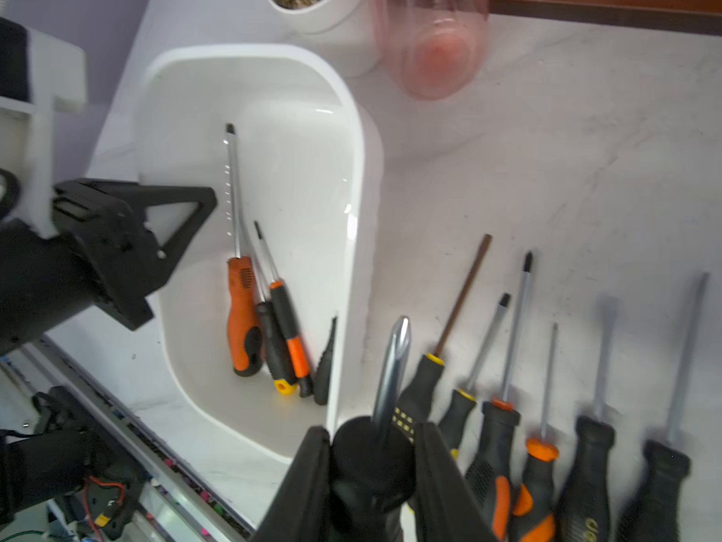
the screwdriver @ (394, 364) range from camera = 3.4 in
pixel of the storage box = (364, 187)
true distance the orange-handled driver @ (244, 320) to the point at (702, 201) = 13.4 in
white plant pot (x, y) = (334, 41)
